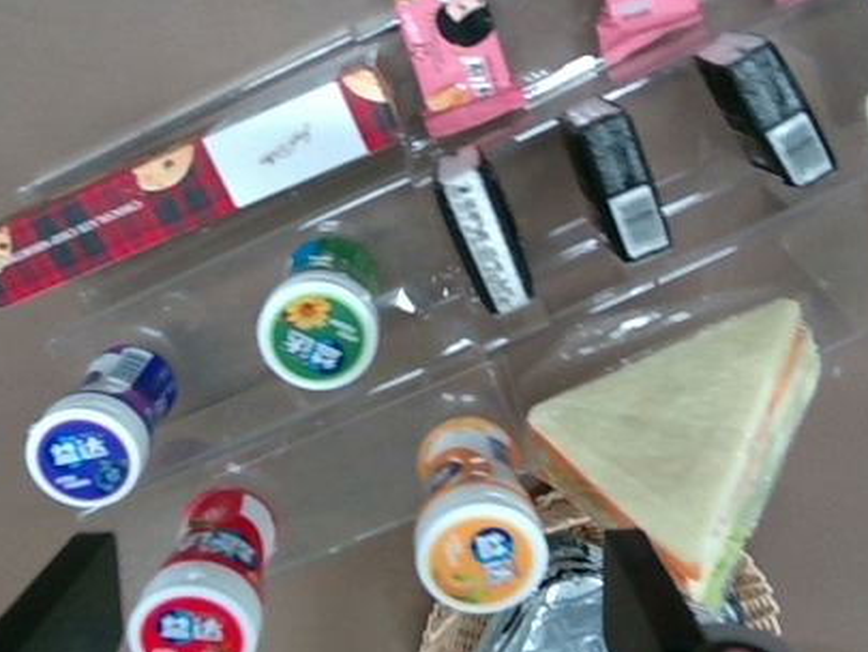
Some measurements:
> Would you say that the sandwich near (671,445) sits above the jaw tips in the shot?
yes
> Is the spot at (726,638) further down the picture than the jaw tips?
yes
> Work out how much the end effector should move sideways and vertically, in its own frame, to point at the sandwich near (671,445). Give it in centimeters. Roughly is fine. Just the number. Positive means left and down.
[-12, 5]
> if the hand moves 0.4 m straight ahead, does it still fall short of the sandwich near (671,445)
no
